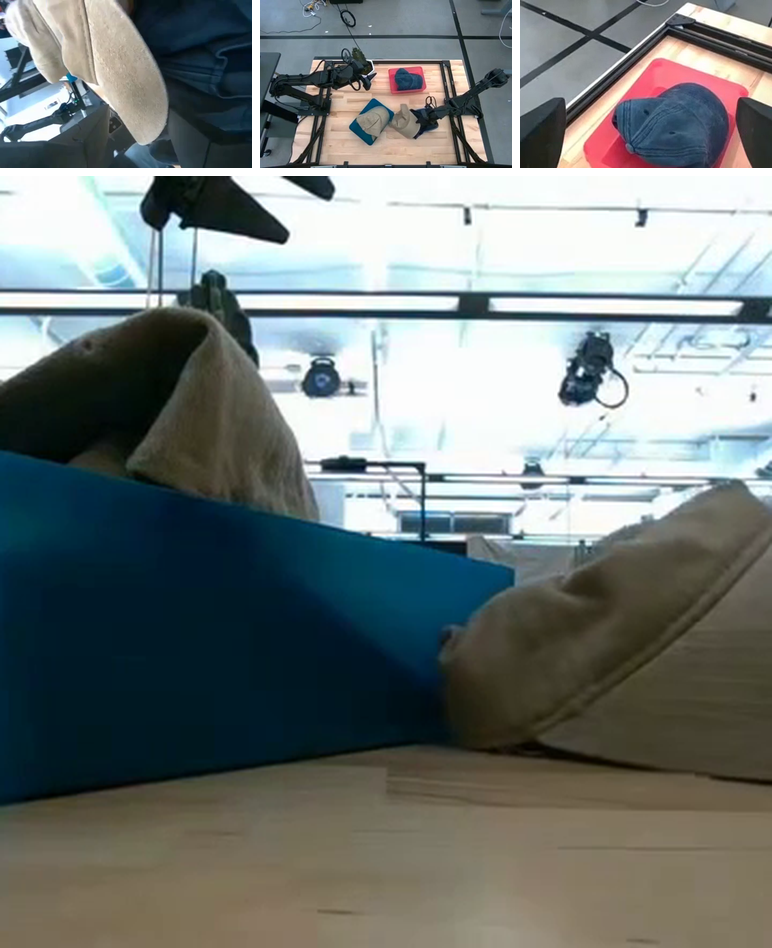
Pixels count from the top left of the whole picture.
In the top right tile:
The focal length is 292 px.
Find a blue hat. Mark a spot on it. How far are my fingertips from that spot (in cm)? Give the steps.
Where the fingertips would meet: pixel (654, 112), depth ≈ 11.0 cm
Blue hat: pixel (674, 127), depth ≈ 42.6 cm
Forward = object depth − fingertip depth = 42.6 − 11.0 = 31.6 cm
Right of the fingertips ≈ 5.9 cm
Down from the fingertips ≈ 7.6 cm
Total distance = √(forward² + right² + down²) = √(31.6² + 5.9² + 7.6²) = 33.0 cm
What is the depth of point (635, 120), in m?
0.431
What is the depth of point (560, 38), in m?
2.330
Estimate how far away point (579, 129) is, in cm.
53.3
